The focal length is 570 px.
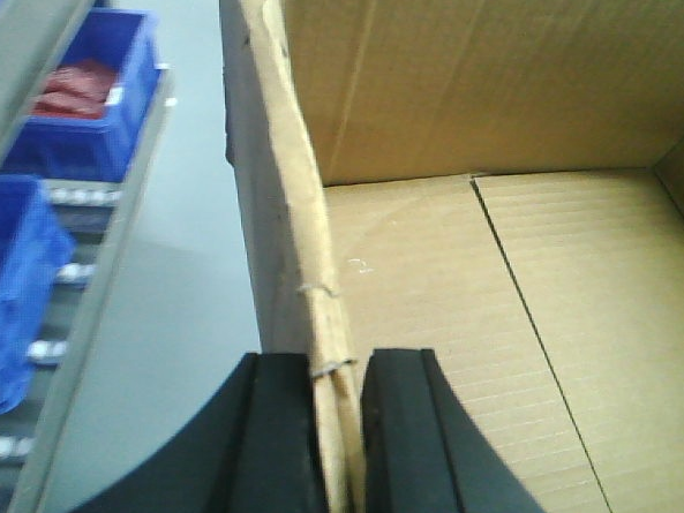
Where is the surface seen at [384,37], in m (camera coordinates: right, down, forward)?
(0.020, -0.100, 0.257)

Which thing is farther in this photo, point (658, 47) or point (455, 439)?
point (658, 47)

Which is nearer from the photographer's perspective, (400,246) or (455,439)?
(455,439)

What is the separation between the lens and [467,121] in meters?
0.316

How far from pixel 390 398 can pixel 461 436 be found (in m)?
0.012

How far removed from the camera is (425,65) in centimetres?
26.9

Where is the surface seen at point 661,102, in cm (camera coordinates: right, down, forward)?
(19.3, -9.4, 34.7)

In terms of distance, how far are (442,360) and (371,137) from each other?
0.404 ft

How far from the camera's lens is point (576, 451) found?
0.308 m

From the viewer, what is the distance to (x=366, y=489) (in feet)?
0.280

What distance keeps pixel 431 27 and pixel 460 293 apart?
145mm

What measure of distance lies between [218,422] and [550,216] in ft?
1.049

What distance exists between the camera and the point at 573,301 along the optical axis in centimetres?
33.0

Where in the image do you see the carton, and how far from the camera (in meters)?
[457,285], 0.327 meters

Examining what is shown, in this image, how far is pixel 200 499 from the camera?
0.219 ft

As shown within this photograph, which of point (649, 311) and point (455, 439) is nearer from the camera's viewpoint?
point (455, 439)

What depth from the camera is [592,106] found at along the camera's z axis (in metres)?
0.327

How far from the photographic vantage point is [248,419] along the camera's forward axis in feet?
0.276
